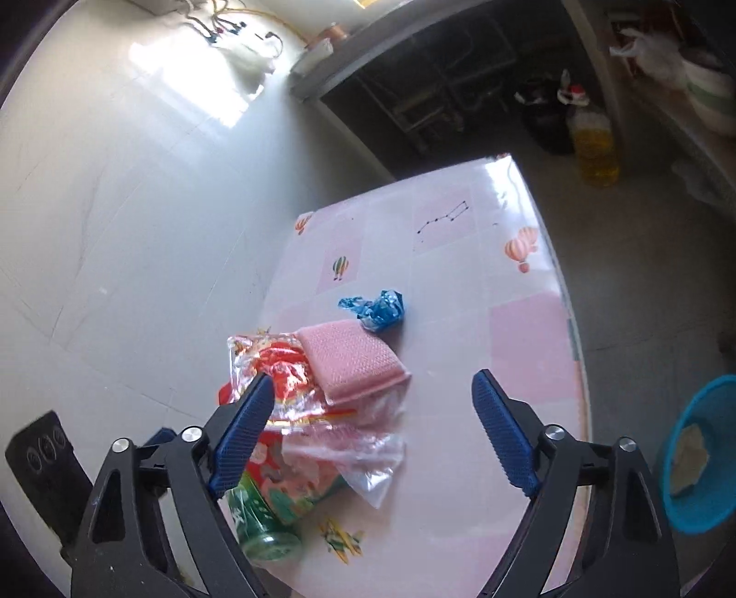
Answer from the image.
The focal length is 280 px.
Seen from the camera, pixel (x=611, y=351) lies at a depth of 48.4 centimeters.
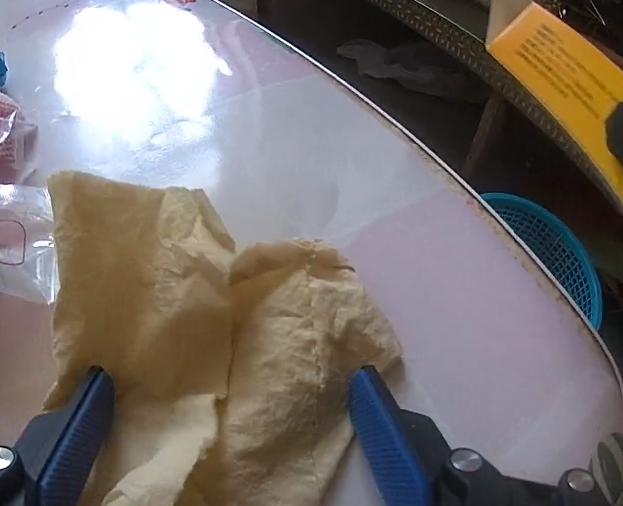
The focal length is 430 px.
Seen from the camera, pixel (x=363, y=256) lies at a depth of 15.9 centimeters.
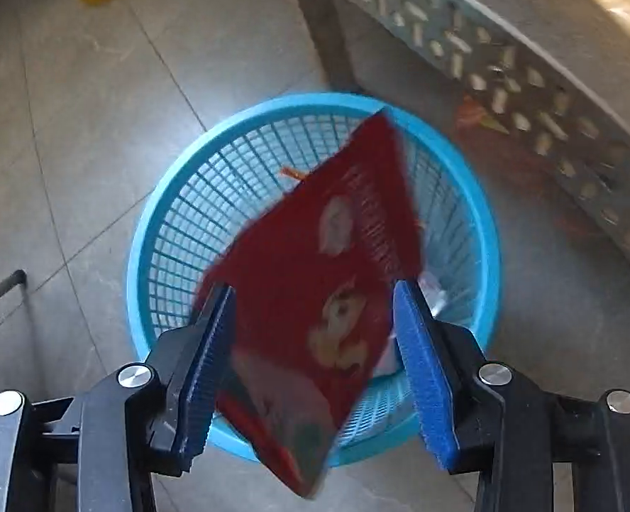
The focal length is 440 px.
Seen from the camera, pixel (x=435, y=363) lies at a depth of 8.6 centimeters.
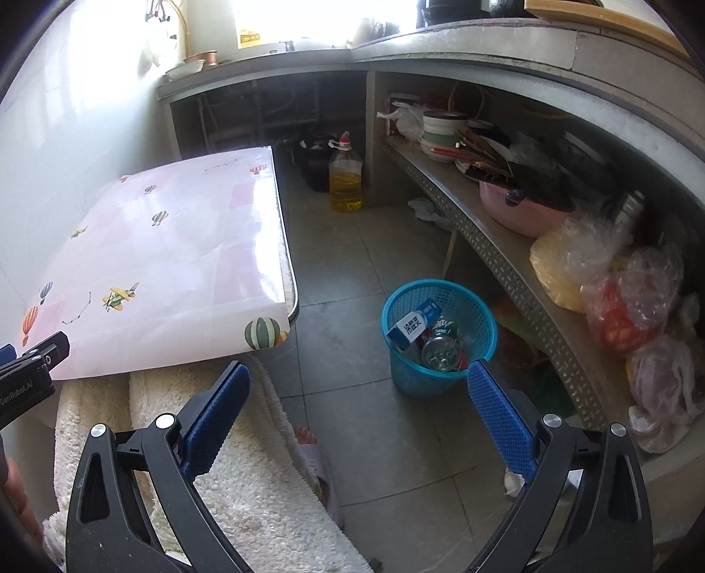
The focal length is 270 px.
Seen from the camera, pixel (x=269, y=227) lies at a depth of 32.7 centimeters.
